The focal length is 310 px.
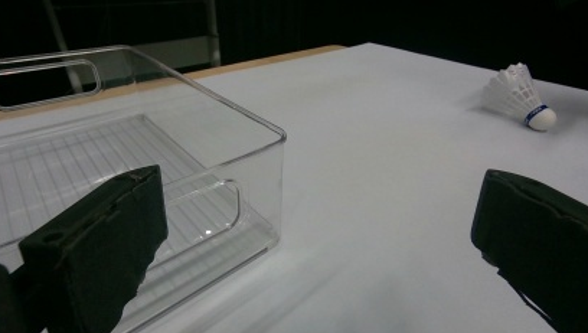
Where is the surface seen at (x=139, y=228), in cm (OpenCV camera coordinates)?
(-3.8, 1.5, 7.6)

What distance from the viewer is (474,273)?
19.4 centimetres

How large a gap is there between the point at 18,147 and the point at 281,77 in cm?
33.5

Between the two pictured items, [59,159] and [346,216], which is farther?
[59,159]

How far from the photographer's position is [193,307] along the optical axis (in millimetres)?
165

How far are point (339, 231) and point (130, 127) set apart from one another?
249mm

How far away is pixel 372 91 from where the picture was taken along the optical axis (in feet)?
1.476

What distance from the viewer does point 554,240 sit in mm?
65

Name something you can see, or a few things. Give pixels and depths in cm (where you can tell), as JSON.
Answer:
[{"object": "clear bin", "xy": [130, 159]}, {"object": "shuttlecock", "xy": [522, 100], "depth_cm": 36.8}]

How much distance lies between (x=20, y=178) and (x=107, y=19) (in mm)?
1792

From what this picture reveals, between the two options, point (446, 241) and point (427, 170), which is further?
point (427, 170)

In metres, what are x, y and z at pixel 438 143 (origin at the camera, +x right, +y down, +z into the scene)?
(0.153, -0.024, 0.331)

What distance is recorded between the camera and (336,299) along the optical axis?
17.4 cm

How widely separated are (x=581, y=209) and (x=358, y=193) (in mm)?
189

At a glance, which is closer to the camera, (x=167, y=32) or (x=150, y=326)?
(x=150, y=326)

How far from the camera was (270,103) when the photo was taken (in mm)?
400

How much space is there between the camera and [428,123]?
371 millimetres

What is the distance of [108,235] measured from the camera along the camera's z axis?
6.4cm
